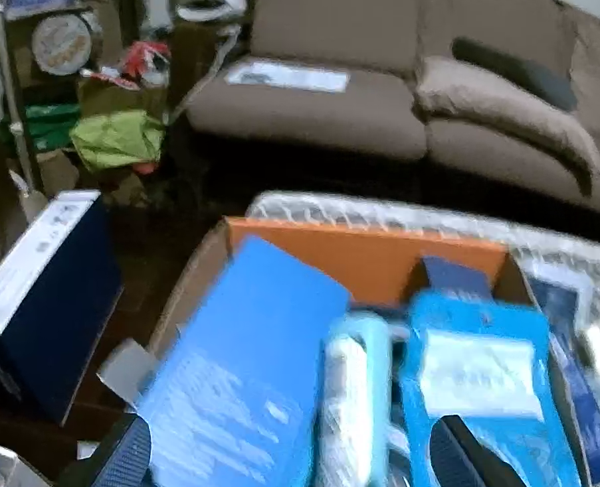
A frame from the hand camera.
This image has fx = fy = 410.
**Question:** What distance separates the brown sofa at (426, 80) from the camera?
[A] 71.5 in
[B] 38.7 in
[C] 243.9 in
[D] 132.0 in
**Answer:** [B] 38.7 in

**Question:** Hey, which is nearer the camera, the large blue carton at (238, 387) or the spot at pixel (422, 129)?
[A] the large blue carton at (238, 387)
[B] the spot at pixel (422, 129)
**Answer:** [A] the large blue carton at (238, 387)

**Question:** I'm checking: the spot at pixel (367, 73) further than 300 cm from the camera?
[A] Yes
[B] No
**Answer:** [B] No

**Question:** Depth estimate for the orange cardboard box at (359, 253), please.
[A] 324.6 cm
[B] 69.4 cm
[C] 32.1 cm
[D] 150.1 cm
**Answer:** [C] 32.1 cm

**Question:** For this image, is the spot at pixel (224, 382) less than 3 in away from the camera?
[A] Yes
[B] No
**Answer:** [B] No

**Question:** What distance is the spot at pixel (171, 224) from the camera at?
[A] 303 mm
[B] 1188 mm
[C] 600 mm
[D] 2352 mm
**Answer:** [B] 1188 mm

